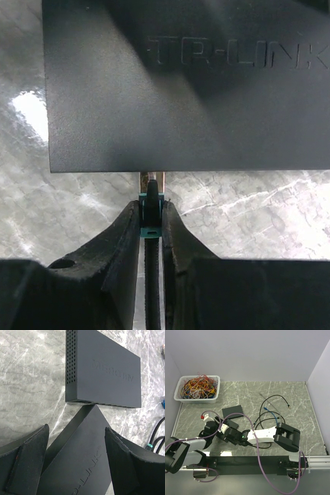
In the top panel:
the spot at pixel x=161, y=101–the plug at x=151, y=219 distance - 2 inches
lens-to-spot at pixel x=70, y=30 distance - 5 inches
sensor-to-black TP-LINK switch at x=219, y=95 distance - 5 inches
